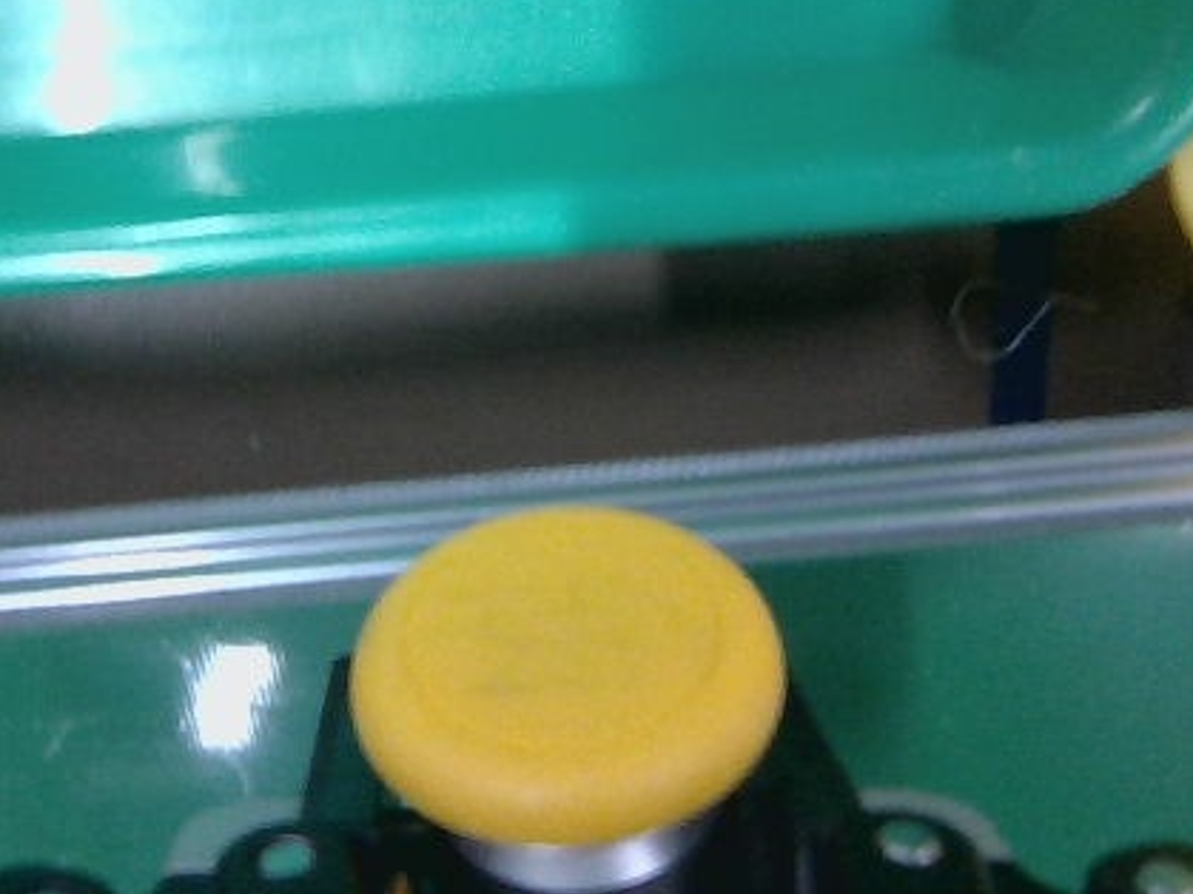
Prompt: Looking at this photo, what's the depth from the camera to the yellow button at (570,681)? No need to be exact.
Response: Roughly 12 cm

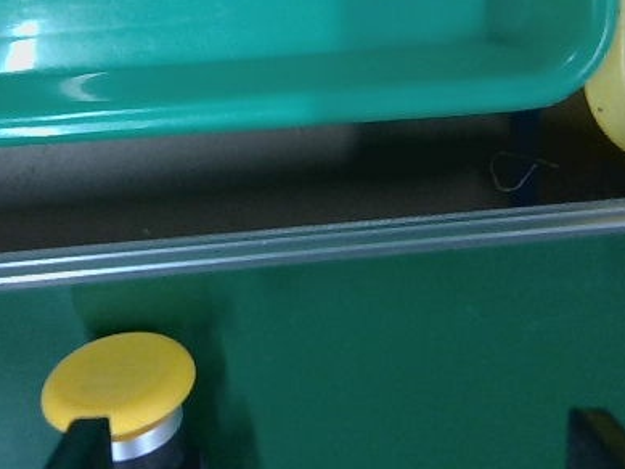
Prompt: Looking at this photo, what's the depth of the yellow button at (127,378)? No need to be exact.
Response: Roughly 19 cm

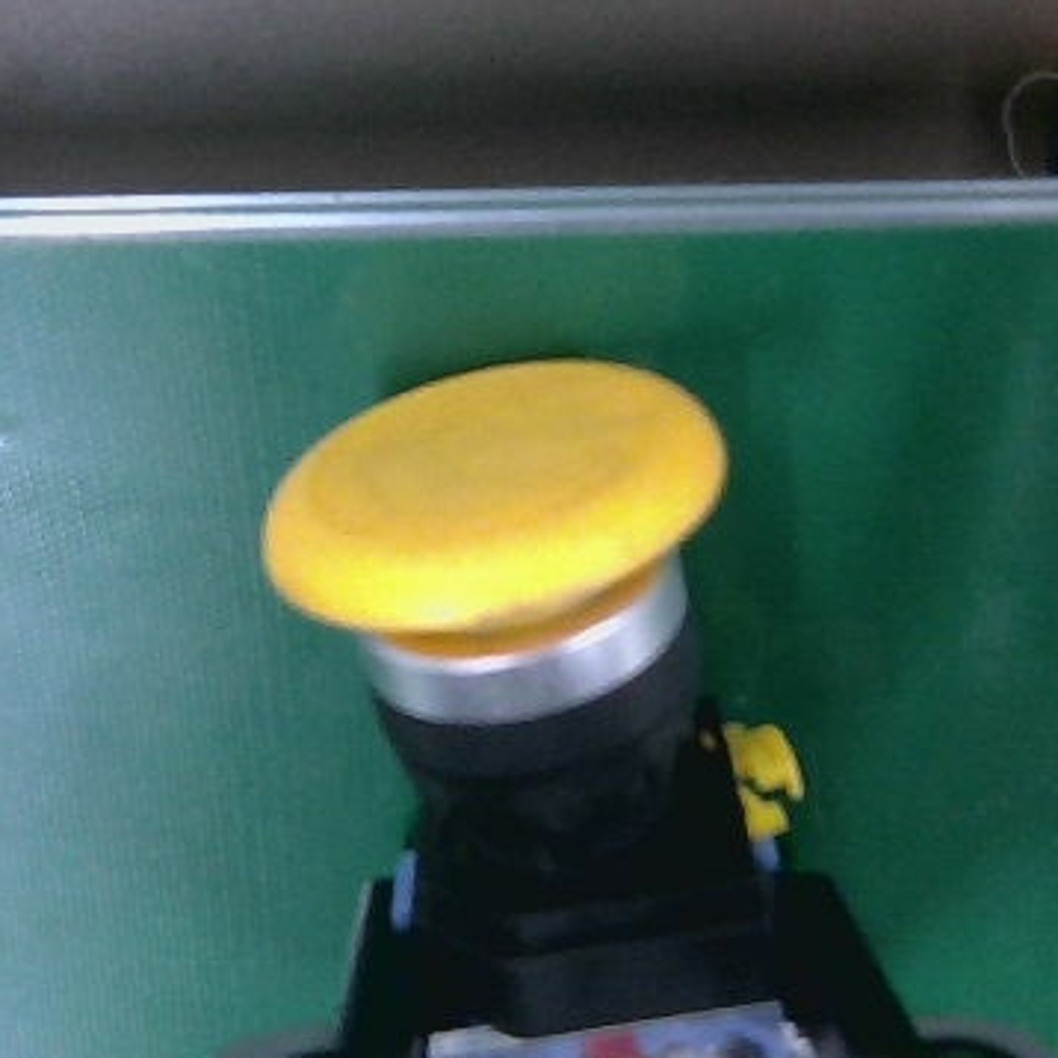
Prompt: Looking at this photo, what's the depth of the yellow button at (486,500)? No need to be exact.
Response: Roughly 12 cm

